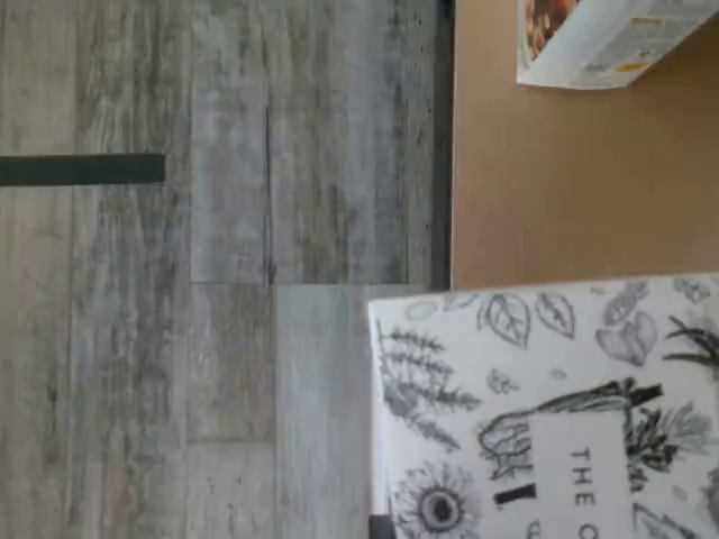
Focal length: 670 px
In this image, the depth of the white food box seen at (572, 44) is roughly 293 mm.
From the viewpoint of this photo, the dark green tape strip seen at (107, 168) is 419 mm away.
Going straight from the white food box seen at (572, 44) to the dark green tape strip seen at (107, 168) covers 280 mm.
